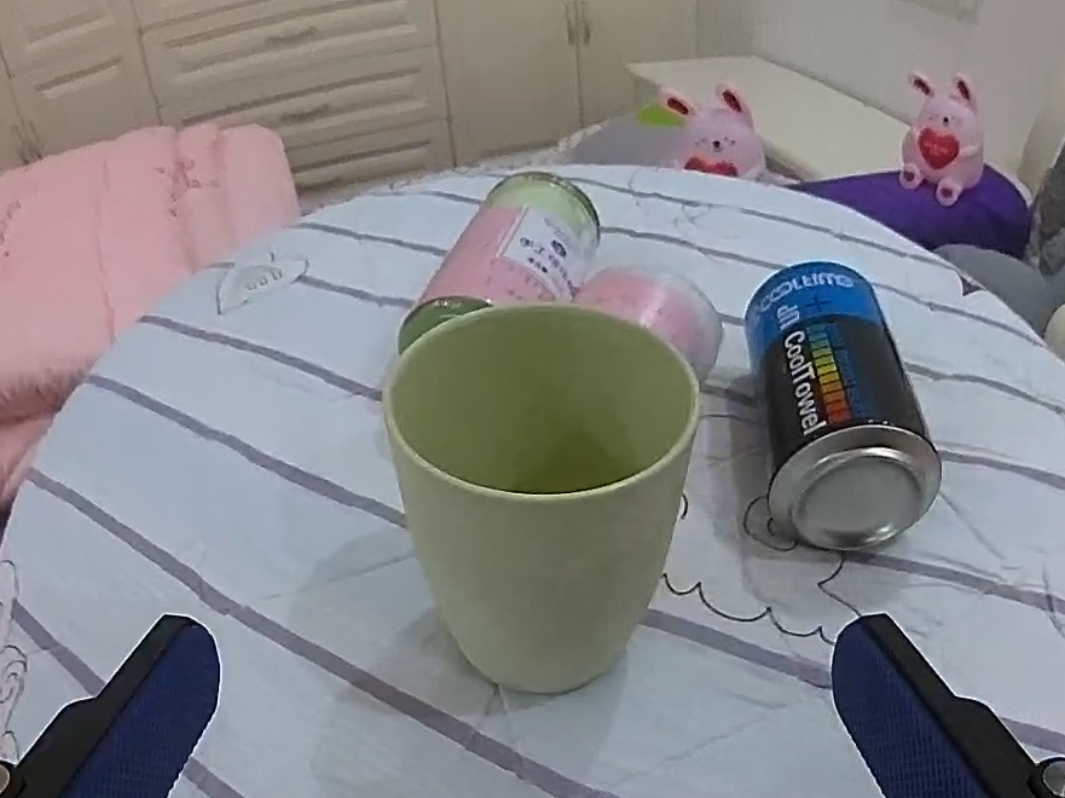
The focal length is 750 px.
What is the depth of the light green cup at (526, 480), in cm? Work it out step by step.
Actual size ≈ 11.4 cm
Edge pixels: (486, 675), (563, 305)
Size in the image = √((563 − 486)² + (675 − 305)²) = 378 px
Distance = focal length × actual size ÷ size in the image = 750 × 11.4 ÷ 378 = 22.6 cm
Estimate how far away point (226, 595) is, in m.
0.264
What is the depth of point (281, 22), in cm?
171.8
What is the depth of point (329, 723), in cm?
22.1
